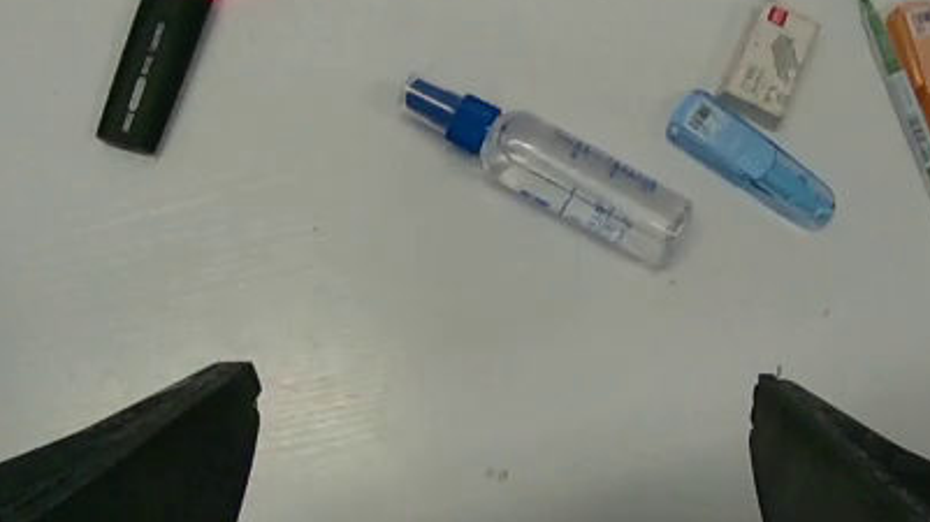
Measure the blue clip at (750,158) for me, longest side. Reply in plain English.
Around 3.3 inches long.
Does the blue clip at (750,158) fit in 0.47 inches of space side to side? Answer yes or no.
No
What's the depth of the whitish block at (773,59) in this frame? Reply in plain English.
Looks like 16.2 inches.
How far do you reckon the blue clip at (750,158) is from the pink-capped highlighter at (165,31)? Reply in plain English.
~9.9 inches
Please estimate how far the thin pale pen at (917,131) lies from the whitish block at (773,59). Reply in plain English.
About 3.2 inches apart.
